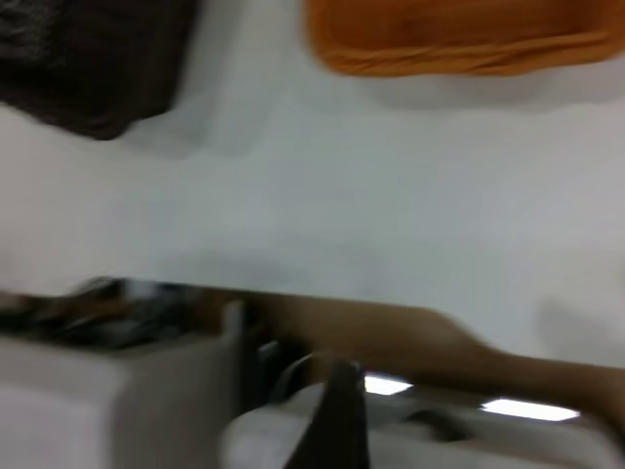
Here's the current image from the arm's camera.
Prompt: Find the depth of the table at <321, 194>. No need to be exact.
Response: That's 458 millimeters.

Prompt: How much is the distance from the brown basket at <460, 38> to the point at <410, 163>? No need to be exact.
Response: approx 90 millimeters

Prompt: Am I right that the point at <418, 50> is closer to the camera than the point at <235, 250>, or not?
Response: Yes.

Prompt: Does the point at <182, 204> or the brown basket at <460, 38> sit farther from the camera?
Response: It's the point at <182, 204>.

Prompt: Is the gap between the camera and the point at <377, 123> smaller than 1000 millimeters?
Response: Yes.

